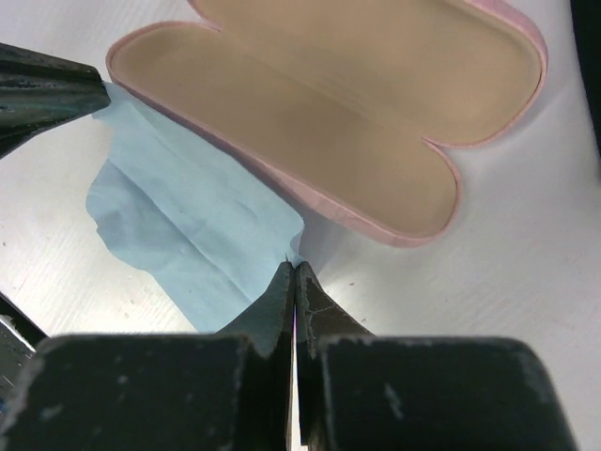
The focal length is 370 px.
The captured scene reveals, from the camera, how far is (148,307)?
22.4cm

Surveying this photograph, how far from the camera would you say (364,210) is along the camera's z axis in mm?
136

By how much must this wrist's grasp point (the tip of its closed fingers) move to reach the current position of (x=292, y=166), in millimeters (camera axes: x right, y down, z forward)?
(-1, -40, -8)

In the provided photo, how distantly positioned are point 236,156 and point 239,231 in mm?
59

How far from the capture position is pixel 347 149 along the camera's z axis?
6.32 inches

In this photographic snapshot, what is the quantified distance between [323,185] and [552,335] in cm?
13.5

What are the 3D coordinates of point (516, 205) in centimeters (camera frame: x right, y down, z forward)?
(9.9, -1.0, 16.7)

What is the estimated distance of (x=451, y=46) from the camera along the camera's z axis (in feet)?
0.512

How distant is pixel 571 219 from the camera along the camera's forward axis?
0.163 meters

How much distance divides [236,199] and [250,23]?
0.084 meters

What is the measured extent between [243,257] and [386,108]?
0.339 feet

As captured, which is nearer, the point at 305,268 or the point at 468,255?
the point at 305,268

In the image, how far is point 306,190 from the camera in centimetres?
13.5

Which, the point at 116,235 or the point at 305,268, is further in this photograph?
the point at 116,235

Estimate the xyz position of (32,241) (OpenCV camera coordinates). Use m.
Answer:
(-0.174, 0.009, 0.236)

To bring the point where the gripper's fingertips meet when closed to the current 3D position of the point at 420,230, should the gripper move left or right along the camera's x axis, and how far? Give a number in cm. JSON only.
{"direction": "right", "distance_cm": 4.6}

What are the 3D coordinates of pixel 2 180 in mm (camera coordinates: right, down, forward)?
(-191, -29, 232)

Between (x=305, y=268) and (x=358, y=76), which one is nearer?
(x=305, y=268)

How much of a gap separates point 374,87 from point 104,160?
157 millimetres

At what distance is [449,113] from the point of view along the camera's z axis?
16.3 cm

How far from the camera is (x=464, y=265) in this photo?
0.177 m

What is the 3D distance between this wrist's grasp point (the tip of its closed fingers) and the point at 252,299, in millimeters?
62

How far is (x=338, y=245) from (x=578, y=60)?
0.130m

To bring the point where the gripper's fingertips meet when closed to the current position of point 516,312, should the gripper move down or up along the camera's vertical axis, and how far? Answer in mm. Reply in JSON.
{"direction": "down", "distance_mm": 24}

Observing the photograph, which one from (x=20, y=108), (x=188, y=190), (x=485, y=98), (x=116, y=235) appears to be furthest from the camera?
(x=116, y=235)

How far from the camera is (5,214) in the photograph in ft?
0.776

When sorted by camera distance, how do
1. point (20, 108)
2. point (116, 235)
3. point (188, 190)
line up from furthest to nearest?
point (116, 235) → point (188, 190) → point (20, 108)
